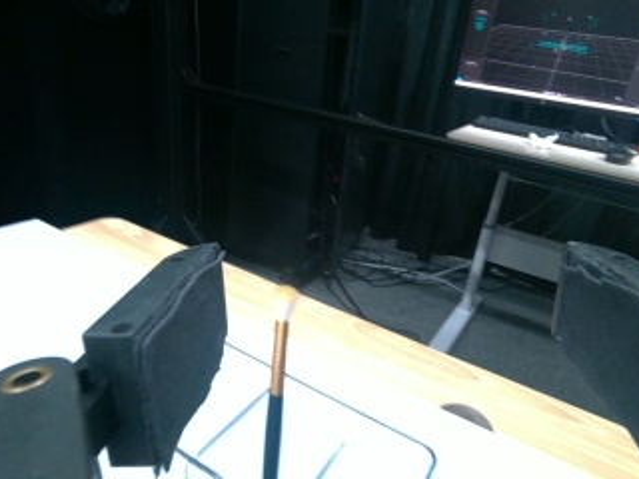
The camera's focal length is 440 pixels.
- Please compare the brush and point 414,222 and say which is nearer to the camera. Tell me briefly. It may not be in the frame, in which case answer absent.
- Going with the brush.
